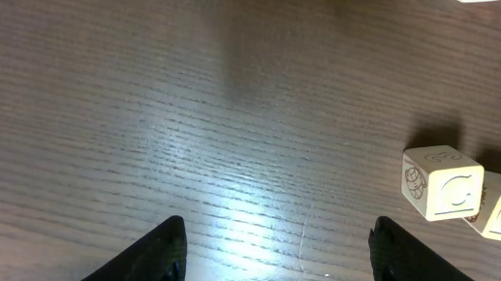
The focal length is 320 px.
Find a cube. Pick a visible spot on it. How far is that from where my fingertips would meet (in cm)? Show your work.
Where the fingertips would meet: at (273, 234), depth ~ 9.5 cm
Cube: at (441, 172), depth ~ 16.0 cm
Forward = object depth - fingertip depth = 16.0 - 9.5 = 6.5 cm
Right of the fingertips ~ 8.5 cm
Down from the fingertips ~ -0.8 cm
Distance = sqrt(forward**2 + right**2 + down**2) = sqrt(6.5**2 + 8.5**2 + (-0.8)**2) = 10.7 cm
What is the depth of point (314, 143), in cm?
18.3
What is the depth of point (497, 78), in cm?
18.0
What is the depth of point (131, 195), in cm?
18.3
